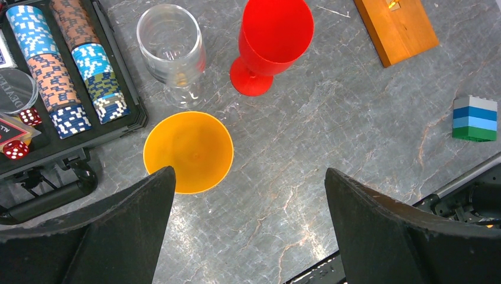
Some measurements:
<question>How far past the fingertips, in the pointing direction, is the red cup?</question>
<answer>24 cm</answer>
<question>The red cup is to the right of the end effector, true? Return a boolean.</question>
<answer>true</answer>
